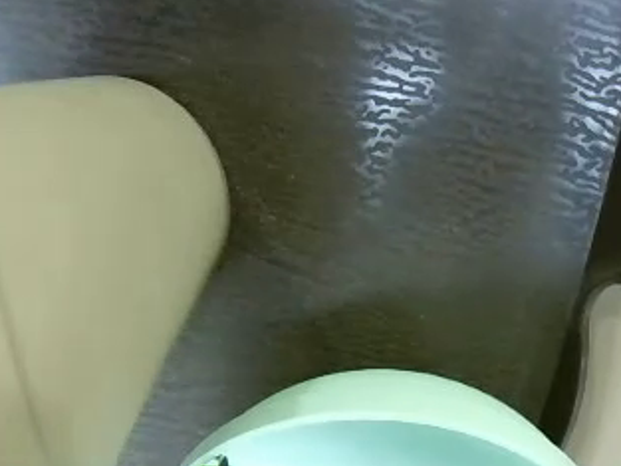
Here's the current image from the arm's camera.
Q1. Which is the far one, the spot at pixel [510, 403] or the spot at pixel [175, 195]?
(a) the spot at pixel [510, 403] (b) the spot at pixel [175, 195]
A1. a

Q2. Estimate the distance that separates the spot at pixel [510, 403] and the spot at pixel [596, 314].
(a) 113 millimetres (b) 62 millimetres (c) 205 millimetres (d) 34 millimetres
A2. d

Q3. If I'm looking through this camera, how far away is the spot at pixel [596, 314]?
(a) 357 millimetres (b) 175 millimetres
A3. b

